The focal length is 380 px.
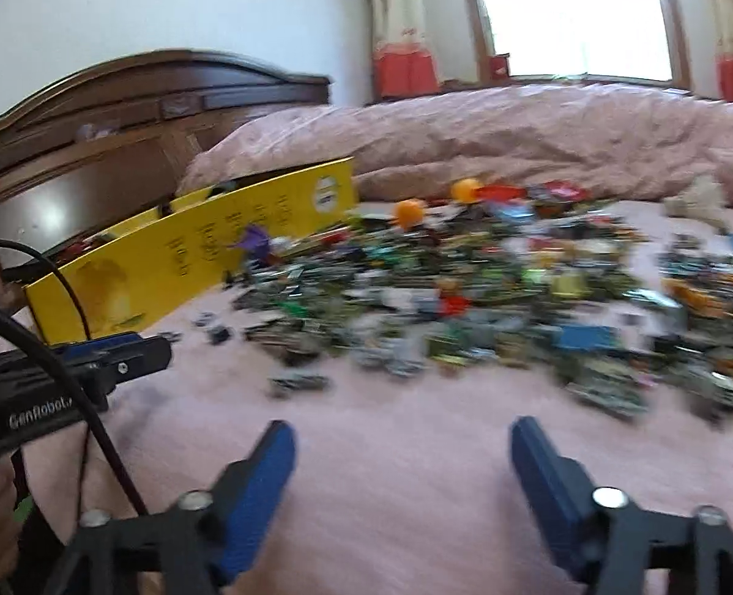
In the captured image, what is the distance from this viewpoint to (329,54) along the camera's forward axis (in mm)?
1987

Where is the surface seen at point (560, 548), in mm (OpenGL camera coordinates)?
(41, -54, -59)

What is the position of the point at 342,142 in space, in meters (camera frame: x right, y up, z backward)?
(-0.052, 0.315, -0.717)

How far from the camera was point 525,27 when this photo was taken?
206.7 cm

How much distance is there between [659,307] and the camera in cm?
17.1

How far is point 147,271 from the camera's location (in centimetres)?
31.5

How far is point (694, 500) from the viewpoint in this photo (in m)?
0.075

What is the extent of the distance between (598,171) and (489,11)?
2649mm

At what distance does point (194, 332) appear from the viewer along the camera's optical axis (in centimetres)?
27.3

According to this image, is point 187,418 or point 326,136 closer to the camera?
point 187,418

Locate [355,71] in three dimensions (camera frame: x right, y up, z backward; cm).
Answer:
(-10.8, 156.2, -225.6)

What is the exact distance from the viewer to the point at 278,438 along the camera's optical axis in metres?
0.105

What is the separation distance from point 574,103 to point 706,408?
0.635m

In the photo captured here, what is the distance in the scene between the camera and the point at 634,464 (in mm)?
99

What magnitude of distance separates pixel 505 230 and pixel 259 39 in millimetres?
1790

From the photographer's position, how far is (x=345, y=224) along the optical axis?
53.5 centimetres

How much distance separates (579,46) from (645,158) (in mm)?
2459

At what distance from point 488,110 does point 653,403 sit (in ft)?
2.080

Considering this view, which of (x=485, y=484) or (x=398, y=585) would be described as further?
(x=485, y=484)

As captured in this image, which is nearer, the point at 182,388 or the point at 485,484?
the point at 485,484

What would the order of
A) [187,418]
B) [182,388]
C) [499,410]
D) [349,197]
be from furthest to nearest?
[349,197] > [182,388] > [187,418] > [499,410]

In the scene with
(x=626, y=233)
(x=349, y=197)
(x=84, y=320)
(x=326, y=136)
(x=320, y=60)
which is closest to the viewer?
(x=84, y=320)

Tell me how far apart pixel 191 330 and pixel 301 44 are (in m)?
2.091
